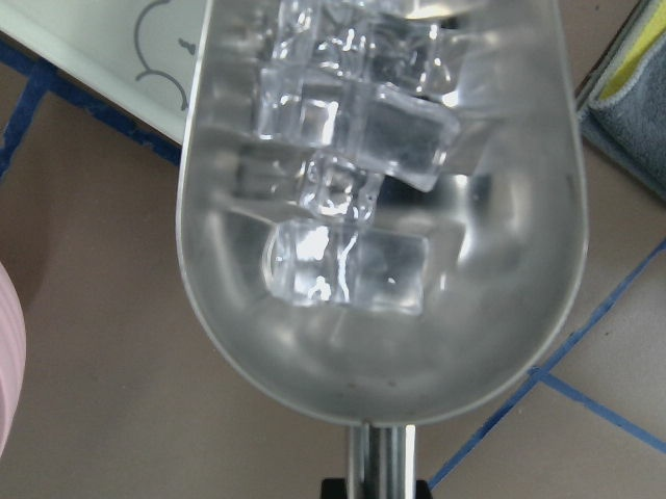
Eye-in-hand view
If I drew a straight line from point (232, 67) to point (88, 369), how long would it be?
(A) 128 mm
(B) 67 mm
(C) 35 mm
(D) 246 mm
D
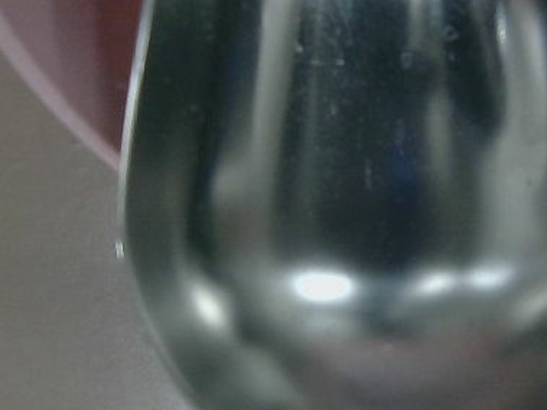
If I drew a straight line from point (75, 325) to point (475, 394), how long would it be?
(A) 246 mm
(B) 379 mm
A
